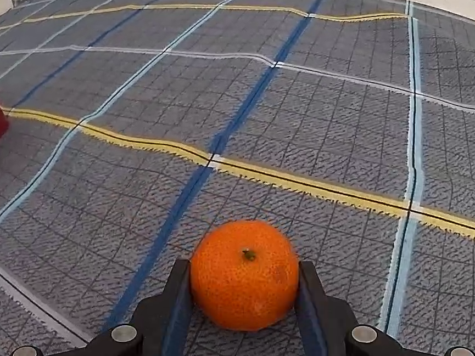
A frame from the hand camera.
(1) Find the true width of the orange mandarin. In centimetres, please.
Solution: Just about 3.5 centimeters.
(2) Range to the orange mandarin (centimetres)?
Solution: Somewhere near 9.9 centimeters.
